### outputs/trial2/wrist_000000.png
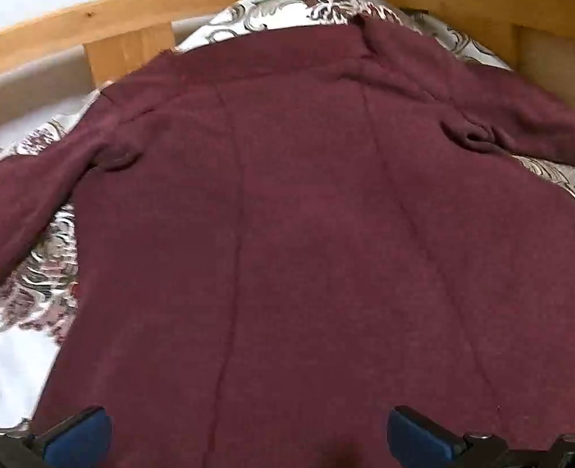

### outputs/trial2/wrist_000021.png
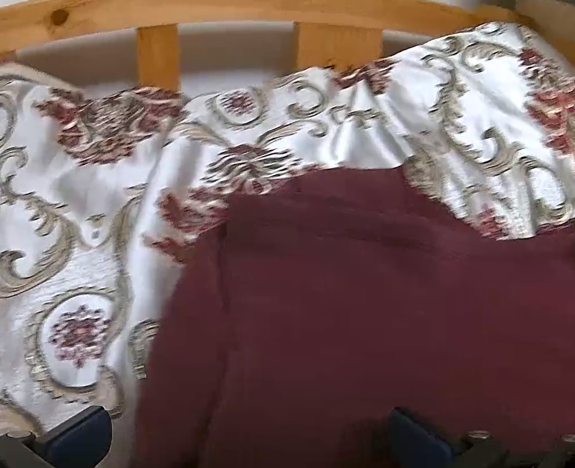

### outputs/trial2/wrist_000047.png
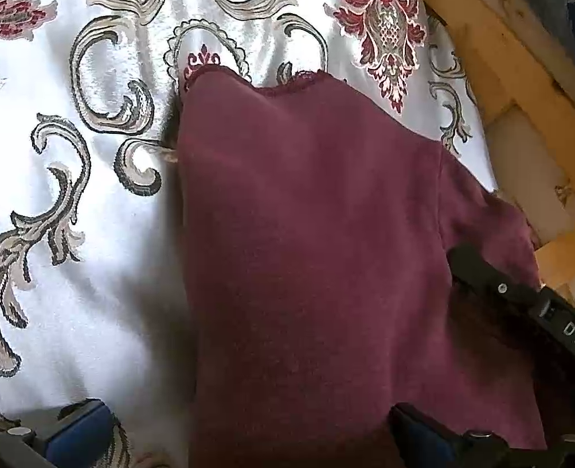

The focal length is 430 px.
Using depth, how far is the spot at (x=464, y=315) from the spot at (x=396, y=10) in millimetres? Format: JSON {"value_mm": 303}
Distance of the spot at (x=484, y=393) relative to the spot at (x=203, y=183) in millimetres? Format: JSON {"value_mm": 165}
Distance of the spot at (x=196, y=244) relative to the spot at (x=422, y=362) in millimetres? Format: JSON {"value_mm": 110}
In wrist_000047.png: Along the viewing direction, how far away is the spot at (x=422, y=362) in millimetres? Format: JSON {"value_mm": 179}
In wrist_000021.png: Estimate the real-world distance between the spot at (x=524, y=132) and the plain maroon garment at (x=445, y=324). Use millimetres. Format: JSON {"value_mm": 255}
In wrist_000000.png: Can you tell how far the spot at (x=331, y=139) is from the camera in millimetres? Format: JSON {"value_mm": 345}
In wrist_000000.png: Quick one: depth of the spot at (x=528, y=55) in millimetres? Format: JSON {"value_mm": 427}
